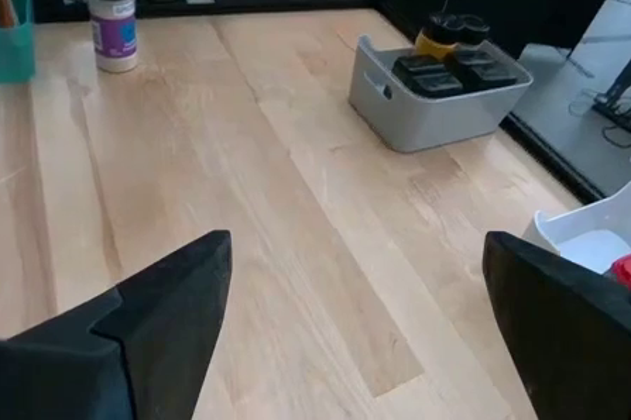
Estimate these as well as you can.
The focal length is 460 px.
I want to know the distance between the gripper fingertips and the grey bin at (417, 123). Answer in a sentence.
Answer:
The straight-line distance between the gripper tips and the grey bin at (417, 123) is 40.8 cm.
